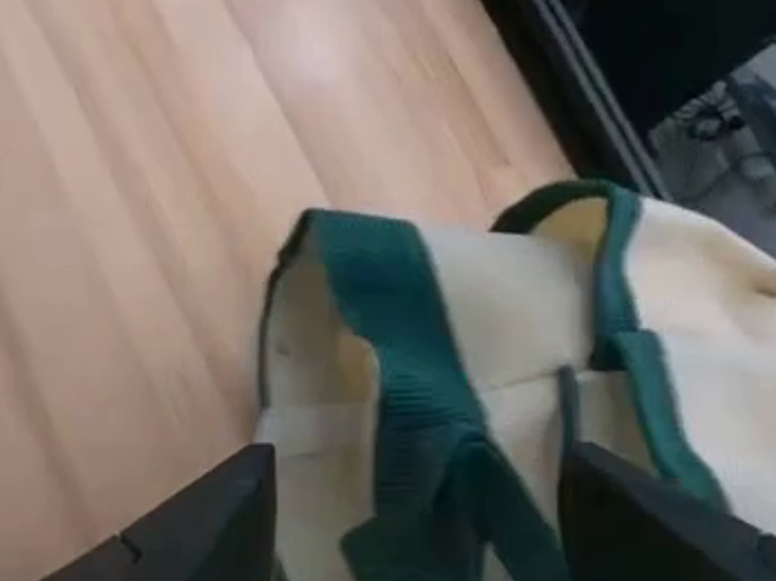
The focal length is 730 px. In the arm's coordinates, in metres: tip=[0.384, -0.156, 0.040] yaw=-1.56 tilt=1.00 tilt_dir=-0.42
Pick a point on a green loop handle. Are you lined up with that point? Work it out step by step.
Green loop handle: at (414, 456)
Going straight down, the gripper lands at: (385, 490)
Offset right in the image ≈ 0.003 m
Offset up in the image ≈ 0.005 m
Image right, in the arm's axes = (cos(yaw), sin(yaw)) = (cos(-1.56), sin(-1.56)) = (0.011, -1.000)
Image up, in the arm's axes = (-sin(yaw), cos(yaw)) = (1.000, 0.011)
Move = offset right · image right + offset up · image up = 0.003 · (0.011, -1.000) + 0.005 · (1.000, 0.011) = (0.005, -0.003) m
Target = tip + move = (0.384, -0.156) + (0.005, -0.003) = (0.389, -0.159) m
Length of the move = √(0.005² + (-0.003)²) = 0.006 m
Lined up (within 0.02 m)? 0.006 < 0.02, so yes
